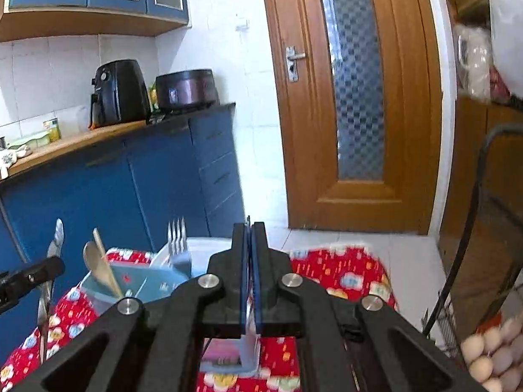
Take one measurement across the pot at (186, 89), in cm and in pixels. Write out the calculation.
Physical span ≈ 31.2 cm
Edge pixels: (156, 94), (216, 87)
Span in pixels = √((216 - 156)² + (94 - 87)²) = 60 px
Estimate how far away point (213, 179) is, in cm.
131.9
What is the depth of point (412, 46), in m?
0.965
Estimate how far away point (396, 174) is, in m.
1.192
